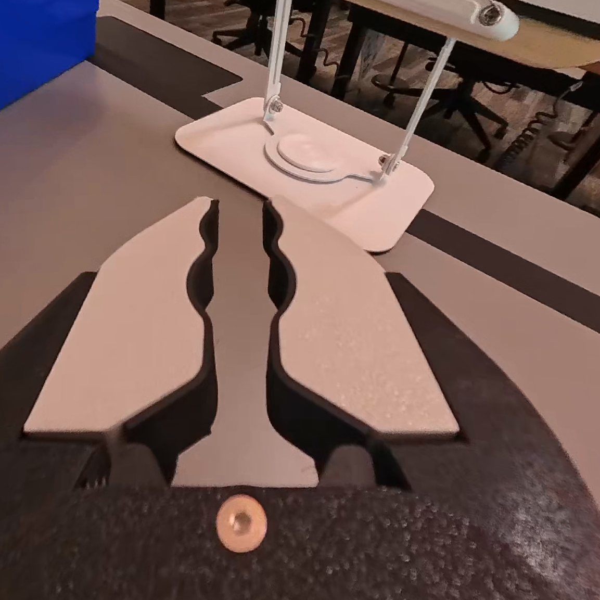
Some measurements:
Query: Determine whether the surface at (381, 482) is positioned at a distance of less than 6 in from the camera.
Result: Yes
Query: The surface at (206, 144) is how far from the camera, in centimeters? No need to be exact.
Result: It's roughly 37 cm from the lens.
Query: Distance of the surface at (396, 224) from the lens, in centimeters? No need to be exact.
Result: Estimated at 36 cm.
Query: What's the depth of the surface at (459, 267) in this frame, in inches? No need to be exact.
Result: Roughly 14 in from the viewpoint.
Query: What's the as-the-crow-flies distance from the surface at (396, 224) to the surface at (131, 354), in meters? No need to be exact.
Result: Estimated: 0.32 m.
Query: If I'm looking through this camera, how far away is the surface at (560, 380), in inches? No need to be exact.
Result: Estimated at 12 in.
